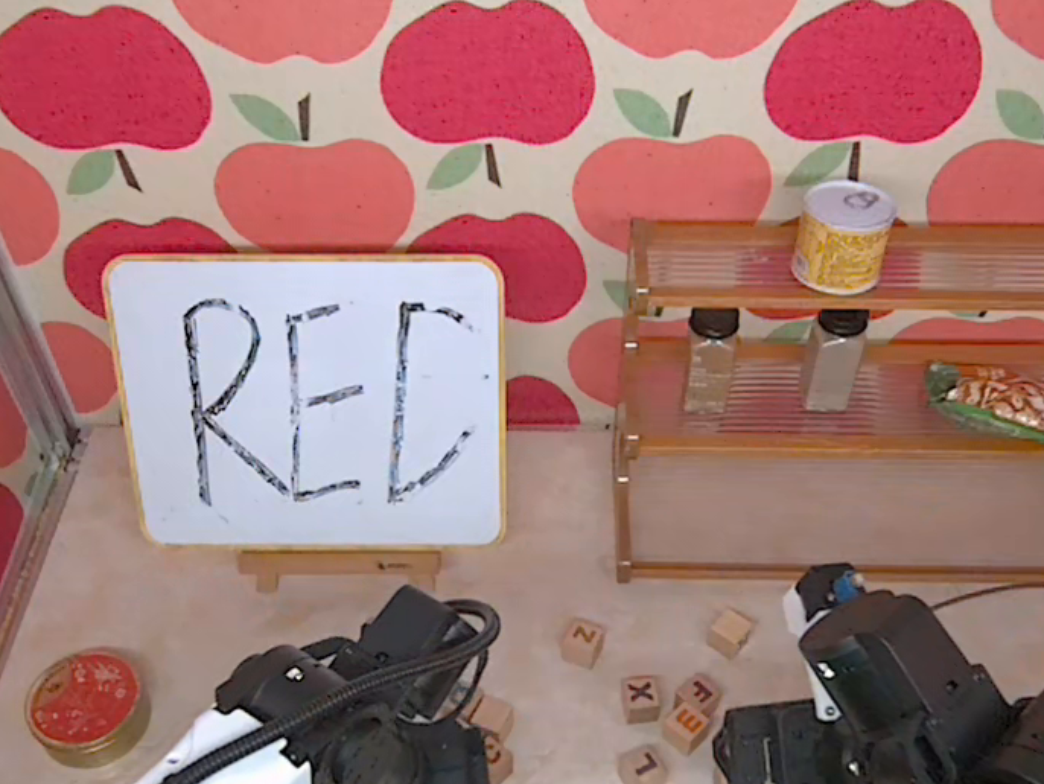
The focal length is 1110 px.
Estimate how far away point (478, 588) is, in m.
1.093
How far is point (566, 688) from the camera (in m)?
1.015
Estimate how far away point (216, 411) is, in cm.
100.6
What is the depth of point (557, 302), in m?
1.150
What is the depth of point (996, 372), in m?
1.010
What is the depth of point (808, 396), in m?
1.024
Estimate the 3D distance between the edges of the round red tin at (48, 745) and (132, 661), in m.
0.097
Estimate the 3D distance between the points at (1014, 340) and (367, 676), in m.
0.845
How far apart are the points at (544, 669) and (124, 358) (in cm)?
47.2
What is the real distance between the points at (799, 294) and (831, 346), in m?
0.062
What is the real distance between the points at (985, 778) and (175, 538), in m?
0.789
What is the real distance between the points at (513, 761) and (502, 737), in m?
0.025
